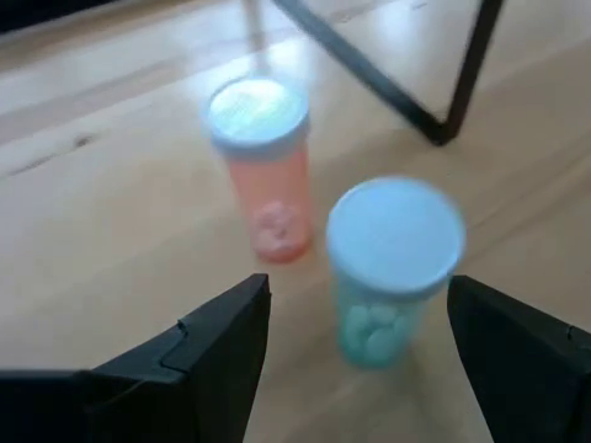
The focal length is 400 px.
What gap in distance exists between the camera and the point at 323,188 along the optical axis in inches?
6.20

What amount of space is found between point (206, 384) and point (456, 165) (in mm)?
135

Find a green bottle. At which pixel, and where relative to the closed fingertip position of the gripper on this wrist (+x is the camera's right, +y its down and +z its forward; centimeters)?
(388, 273), offset (-0.1, -0.9, -2.6)

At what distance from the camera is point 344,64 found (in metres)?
0.203

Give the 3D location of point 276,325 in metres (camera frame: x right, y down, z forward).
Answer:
(-0.006, 0.033, 0.128)

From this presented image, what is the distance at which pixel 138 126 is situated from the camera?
18.5 cm

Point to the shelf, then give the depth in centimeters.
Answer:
(467, 76), 14.0 centimeters

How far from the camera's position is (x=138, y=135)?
0.182 meters

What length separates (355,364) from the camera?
0.119 metres

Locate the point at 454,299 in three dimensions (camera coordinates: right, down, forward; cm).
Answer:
(4.1, 2.0, 10.0)

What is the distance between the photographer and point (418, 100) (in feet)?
0.604

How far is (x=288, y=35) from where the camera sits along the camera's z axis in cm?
22.0

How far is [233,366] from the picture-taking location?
0.246ft

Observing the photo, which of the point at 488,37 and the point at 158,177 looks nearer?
the point at 488,37

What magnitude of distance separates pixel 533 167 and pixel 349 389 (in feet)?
0.384

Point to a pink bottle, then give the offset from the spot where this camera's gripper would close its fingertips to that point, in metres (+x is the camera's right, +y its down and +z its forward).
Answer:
(265, 170), offset (-0.027, -0.033, -0.007)

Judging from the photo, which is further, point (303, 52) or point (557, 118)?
point (303, 52)

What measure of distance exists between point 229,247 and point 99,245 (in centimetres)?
4.8

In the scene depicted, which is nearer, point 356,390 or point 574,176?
point 356,390

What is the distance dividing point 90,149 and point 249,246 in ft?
0.288
